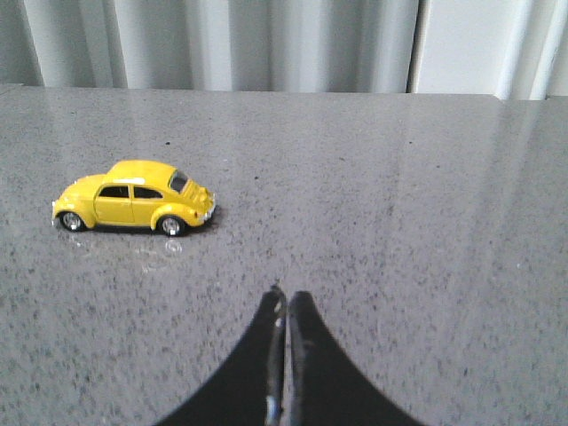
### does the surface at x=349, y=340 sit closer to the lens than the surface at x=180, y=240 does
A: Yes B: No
A: Yes

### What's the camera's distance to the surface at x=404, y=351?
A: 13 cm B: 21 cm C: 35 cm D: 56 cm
B: 21 cm

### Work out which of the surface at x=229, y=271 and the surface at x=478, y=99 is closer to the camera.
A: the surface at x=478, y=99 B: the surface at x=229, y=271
B: the surface at x=229, y=271

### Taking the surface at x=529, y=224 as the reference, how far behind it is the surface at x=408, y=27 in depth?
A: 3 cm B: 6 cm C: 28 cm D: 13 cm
C: 28 cm

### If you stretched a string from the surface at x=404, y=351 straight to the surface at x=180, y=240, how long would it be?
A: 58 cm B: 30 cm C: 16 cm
C: 16 cm

